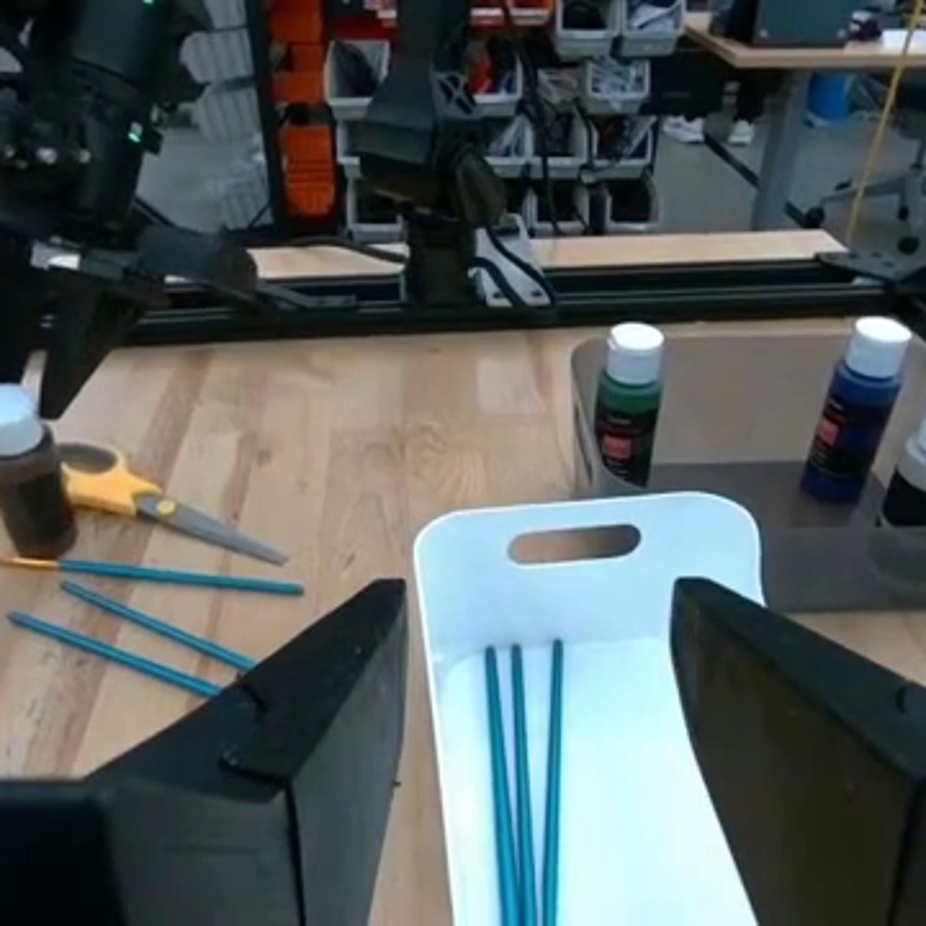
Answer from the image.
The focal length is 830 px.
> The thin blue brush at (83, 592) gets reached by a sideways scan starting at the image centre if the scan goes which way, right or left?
left
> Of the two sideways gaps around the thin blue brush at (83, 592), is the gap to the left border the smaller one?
yes
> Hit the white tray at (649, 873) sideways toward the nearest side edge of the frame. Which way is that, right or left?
right
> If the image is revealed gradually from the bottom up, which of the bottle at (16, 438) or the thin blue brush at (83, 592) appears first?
the thin blue brush
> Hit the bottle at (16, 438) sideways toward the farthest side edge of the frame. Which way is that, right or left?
right
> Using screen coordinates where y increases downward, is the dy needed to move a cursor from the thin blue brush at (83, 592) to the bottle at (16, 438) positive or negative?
negative
